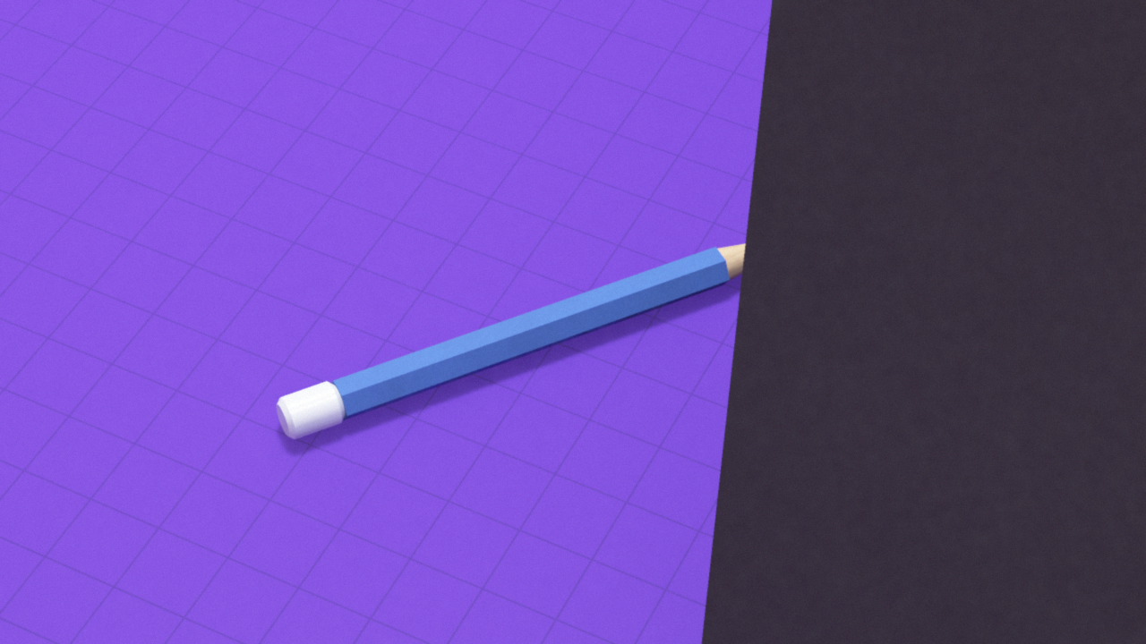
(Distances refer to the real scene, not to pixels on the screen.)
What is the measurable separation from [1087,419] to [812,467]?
45mm

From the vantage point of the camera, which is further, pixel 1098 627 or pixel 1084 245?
pixel 1098 627

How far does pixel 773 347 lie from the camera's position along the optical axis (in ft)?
1.055

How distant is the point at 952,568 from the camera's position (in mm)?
338

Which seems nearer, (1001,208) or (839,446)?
(1001,208)

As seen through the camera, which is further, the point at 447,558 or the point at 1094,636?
the point at 447,558

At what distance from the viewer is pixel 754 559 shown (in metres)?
0.356

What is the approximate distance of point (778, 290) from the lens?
31.3 centimetres

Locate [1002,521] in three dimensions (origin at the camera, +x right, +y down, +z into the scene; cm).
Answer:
(5.9, 2.7, 32.7)

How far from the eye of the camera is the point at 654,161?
0.502 meters

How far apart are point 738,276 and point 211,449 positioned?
0.364ft

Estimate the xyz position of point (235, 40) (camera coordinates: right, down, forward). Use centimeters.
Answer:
(-7.4, -6.2, 52.5)

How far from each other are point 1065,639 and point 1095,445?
42mm

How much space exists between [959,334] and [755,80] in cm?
22.2

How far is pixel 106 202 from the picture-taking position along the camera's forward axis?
0.491 meters

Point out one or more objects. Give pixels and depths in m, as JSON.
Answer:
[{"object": "pencil", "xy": [506, 341], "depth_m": 0.458}]

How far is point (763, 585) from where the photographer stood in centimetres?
36.0

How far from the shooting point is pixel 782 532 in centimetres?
34.9
